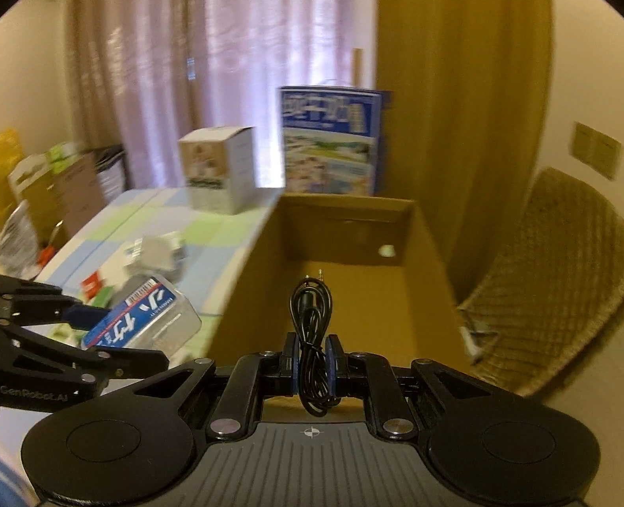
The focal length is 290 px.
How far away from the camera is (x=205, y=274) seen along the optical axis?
1.523 ft

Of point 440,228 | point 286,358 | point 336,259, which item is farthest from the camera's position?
point 440,228

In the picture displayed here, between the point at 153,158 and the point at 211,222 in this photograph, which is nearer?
the point at 211,222

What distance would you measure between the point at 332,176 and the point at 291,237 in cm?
18.9

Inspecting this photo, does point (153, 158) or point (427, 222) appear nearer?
point (427, 222)

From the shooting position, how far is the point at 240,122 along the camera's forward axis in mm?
1299

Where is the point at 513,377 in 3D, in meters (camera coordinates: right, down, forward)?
(0.473, 0.282, 0.533)

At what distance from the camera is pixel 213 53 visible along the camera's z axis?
3.677 feet

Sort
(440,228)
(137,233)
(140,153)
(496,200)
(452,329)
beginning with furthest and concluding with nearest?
1. (140,153)
2. (440,228)
3. (496,200)
4. (137,233)
5. (452,329)

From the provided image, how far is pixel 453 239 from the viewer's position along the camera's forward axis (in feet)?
2.449

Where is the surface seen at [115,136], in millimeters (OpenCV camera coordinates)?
(-1109, -683, 1323)

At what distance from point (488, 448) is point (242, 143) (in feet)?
2.082

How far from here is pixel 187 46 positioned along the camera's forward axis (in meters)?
1.079

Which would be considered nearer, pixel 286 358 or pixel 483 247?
pixel 286 358

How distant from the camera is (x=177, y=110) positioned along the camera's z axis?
1262 millimetres

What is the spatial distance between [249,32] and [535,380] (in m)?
1.620

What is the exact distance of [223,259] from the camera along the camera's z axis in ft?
1.628

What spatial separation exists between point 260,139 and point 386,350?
1.247m

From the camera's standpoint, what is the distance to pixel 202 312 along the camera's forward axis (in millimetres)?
396

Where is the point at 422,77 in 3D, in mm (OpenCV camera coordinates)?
(241, -391, 536)

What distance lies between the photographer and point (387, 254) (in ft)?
1.491

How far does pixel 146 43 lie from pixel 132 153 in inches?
24.91

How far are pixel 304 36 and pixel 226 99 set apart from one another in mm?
473
